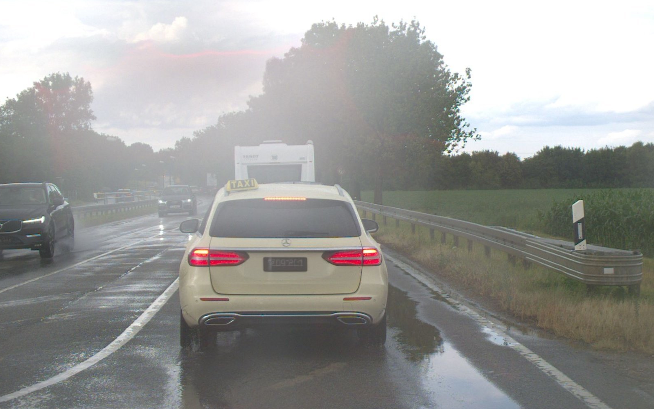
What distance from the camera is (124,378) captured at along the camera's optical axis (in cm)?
1090

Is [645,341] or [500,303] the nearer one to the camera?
[645,341]

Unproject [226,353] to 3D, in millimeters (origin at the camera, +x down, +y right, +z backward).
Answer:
(1247, -839, -11795)

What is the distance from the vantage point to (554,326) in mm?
13890

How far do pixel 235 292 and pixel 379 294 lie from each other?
1.18 meters

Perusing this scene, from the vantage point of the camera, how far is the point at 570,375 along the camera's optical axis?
10933 millimetres

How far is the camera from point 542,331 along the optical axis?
1488cm

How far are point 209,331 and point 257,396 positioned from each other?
3.05 ft

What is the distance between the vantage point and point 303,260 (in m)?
11.6

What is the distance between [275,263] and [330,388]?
112 centimetres

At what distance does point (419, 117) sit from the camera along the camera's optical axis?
77683 millimetres

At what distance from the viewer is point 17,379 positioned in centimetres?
1093

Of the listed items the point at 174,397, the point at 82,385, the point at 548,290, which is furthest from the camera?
the point at 548,290

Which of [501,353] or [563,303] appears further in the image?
[563,303]

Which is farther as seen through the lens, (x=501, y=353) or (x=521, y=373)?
(x=501, y=353)

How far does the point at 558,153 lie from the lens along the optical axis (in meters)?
15.7

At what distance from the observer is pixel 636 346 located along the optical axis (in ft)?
40.8

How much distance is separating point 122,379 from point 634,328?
494cm

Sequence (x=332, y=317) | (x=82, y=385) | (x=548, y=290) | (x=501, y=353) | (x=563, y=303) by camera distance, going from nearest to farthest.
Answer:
1. (x=82, y=385)
2. (x=332, y=317)
3. (x=501, y=353)
4. (x=563, y=303)
5. (x=548, y=290)

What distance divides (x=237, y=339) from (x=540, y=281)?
7748mm

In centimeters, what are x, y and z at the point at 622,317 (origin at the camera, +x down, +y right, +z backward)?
(108, 283, -1341)

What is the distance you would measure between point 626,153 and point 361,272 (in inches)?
196

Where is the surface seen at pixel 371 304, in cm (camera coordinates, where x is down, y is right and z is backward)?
(82, 37, -1158)
